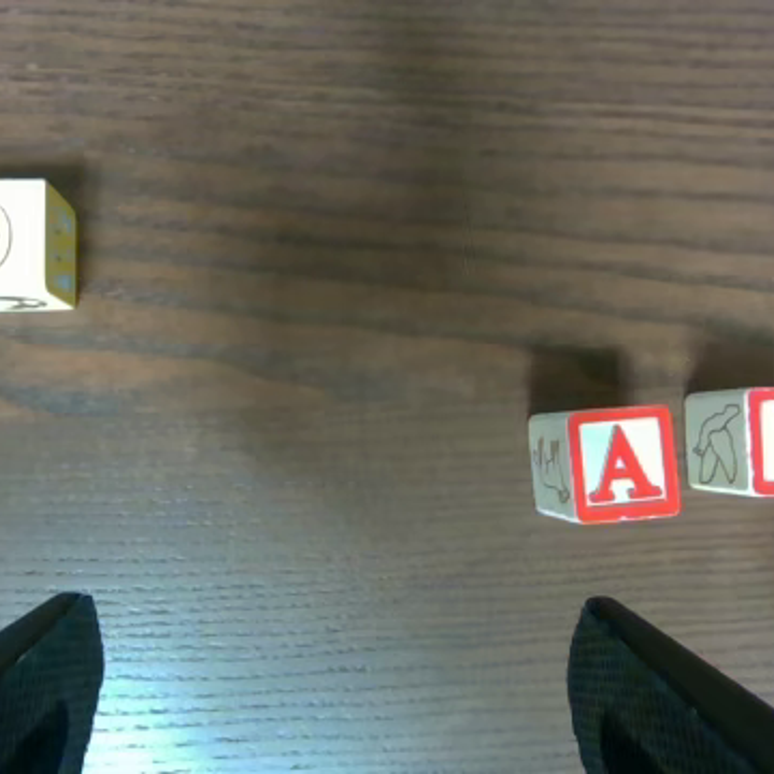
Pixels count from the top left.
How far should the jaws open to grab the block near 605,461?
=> About 3.8 cm across.
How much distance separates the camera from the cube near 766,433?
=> Somewhere near 19.0 cm.
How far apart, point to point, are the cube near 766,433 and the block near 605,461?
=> The distance is about 4.7 cm.
